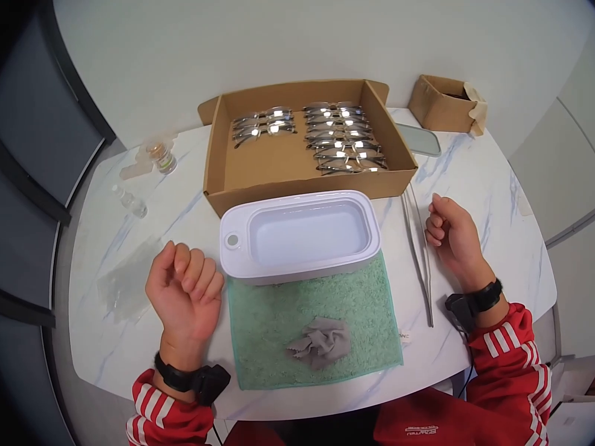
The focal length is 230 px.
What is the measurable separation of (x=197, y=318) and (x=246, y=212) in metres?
0.153

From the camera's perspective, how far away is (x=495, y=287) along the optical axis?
232mm

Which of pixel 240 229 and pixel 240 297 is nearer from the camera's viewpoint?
pixel 240 229

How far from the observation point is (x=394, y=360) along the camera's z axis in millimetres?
271

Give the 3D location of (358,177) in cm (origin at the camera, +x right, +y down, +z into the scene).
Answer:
(8.9, -6.7, 32.2)

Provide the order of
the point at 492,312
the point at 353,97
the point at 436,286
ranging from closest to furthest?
the point at 492,312
the point at 436,286
the point at 353,97

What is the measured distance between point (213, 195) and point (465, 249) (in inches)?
14.72

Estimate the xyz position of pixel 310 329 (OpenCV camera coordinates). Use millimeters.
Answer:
(16, 152, 300)

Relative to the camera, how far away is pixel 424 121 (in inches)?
17.52

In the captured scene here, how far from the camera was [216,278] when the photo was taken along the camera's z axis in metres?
0.263

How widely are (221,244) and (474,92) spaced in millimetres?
680

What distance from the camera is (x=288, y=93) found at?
0.459 meters

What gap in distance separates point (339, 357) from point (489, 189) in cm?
48.2

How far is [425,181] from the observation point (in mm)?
400

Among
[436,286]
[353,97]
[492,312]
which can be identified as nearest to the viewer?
[492,312]

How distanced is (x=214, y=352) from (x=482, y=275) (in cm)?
42.2

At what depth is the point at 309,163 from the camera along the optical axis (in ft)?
1.369

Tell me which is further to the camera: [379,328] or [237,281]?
[237,281]

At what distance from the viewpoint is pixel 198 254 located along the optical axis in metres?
0.258

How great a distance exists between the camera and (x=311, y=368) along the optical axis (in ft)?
0.909

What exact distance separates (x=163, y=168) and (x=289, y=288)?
1.196 ft

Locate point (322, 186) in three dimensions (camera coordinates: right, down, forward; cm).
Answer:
(3.6, -5.3, 32.4)
